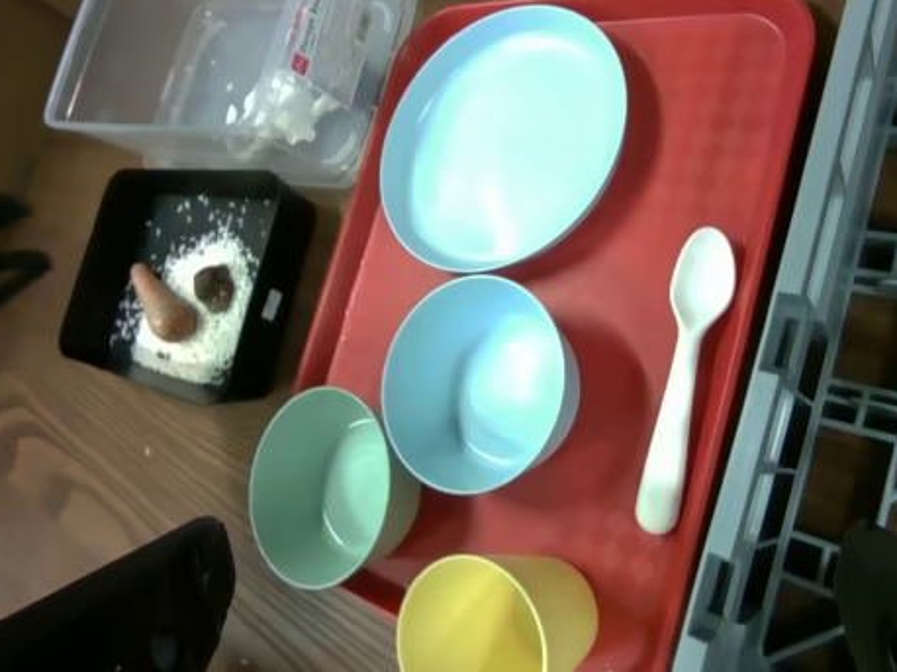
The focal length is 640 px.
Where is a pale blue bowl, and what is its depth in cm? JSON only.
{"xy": [482, 375], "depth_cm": 39.2}
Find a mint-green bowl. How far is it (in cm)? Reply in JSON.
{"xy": [333, 488], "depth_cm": 42.5}
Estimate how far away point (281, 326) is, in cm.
48.7
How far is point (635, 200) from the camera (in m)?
0.371
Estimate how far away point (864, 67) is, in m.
0.238
